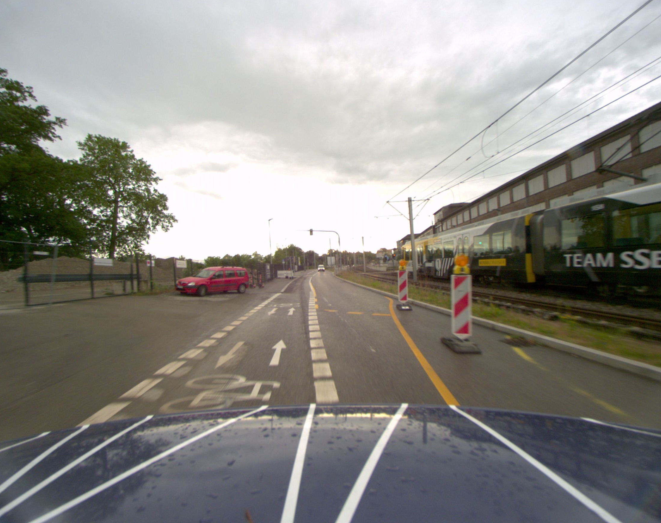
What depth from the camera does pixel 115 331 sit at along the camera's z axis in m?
6.76

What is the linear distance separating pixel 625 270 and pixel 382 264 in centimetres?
5206

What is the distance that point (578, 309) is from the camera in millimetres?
8003

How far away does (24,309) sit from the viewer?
7.60m

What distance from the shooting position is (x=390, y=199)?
2492 cm

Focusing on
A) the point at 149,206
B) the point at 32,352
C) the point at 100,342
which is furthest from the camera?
the point at 149,206

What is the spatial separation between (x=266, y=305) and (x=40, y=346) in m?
7.22

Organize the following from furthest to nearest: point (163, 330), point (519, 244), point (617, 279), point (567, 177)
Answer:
1. point (567, 177)
2. point (519, 244)
3. point (617, 279)
4. point (163, 330)

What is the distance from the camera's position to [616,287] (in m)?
9.41

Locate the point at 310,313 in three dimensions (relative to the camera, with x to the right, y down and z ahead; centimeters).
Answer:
(-75, 185, 947)

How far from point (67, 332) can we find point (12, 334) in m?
0.92

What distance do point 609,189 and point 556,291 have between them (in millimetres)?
4276

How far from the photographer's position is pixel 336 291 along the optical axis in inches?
610

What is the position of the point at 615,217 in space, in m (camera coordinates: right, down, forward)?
(10.65, -1.63, 11.02)

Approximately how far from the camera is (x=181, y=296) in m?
14.1

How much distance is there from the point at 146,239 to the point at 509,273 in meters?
48.5

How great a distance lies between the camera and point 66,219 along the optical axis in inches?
1066

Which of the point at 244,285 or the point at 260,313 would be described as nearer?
the point at 260,313

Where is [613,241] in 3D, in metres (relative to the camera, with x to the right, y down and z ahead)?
(8.65, -0.58, 8.97)

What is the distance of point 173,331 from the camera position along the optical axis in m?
7.07

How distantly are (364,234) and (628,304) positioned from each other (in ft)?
159

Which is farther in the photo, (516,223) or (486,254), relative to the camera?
(486,254)

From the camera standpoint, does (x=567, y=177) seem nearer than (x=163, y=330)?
No
